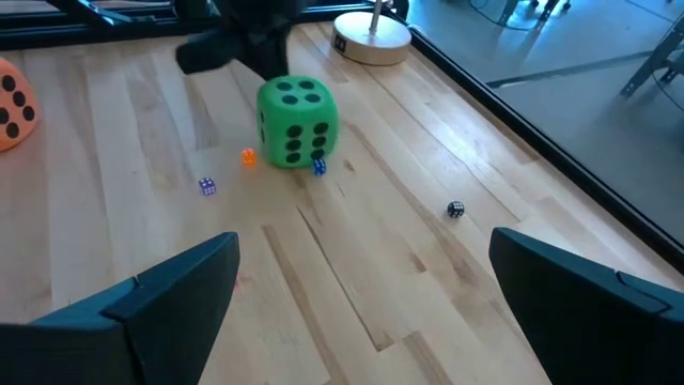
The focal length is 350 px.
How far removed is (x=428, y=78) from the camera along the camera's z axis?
1.947 feet

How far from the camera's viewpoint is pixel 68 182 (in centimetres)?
35.4

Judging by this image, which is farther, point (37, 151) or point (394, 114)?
point (394, 114)

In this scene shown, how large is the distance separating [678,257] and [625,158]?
7.309ft

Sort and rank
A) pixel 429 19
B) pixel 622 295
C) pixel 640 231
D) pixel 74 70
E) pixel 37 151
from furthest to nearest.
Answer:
pixel 429 19, pixel 74 70, pixel 640 231, pixel 37 151, pixel 622 295

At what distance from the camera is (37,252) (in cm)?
30.2

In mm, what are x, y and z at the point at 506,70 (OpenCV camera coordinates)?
(1276, -933, 2659)

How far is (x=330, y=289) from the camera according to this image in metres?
0.318

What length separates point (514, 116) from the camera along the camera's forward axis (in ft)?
1.727

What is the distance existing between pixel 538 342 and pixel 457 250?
29.0cm

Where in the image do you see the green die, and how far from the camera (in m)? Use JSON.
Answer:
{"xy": [297, 121], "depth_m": 0.340}

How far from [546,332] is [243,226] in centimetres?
30.4

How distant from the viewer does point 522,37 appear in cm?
309.9

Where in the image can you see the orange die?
(13, 102)

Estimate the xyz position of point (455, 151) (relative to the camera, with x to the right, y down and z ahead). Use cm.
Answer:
(15.8, -5.5, 47.5)

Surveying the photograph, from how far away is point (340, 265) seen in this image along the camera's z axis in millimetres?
336

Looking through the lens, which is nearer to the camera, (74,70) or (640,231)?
(640,231)

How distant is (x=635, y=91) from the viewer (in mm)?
2744

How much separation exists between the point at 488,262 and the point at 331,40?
460 millimetres
